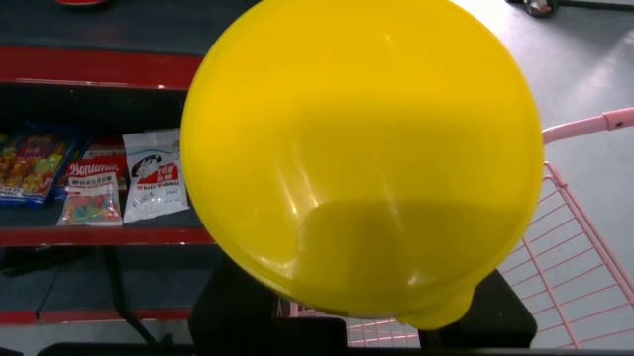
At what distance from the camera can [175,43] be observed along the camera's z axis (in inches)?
15.83

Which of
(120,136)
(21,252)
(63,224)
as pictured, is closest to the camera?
(63,224)

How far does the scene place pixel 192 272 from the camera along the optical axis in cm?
105.1

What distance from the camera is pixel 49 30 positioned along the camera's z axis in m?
0.399

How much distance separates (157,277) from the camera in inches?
40.75

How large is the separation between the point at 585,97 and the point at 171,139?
2.537 metres

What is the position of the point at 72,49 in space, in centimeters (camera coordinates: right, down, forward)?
(-27.9, -15.3, 37.9)

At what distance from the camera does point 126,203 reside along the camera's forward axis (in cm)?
71.8

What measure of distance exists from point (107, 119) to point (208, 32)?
564 mm

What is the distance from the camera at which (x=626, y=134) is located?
1.844 m

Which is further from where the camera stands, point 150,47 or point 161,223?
point 161,223

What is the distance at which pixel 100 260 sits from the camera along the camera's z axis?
1047 millimetres

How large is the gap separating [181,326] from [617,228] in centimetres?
187.9

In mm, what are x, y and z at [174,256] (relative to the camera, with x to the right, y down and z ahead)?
(-454, 250, 1072)

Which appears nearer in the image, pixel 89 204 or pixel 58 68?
pixel 58 68

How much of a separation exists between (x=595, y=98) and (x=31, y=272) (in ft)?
9.987

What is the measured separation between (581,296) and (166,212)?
148.1cm

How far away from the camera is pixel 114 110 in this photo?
32.07 inches

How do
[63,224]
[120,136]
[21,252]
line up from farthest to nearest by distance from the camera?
[21,252] > [120,136] > [63,224]

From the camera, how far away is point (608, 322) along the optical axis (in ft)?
3.965

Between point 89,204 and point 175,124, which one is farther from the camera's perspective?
point 175,124

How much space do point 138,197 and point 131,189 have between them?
0.025 meters

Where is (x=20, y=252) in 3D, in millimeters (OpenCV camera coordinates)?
(-904, 222, 1014)
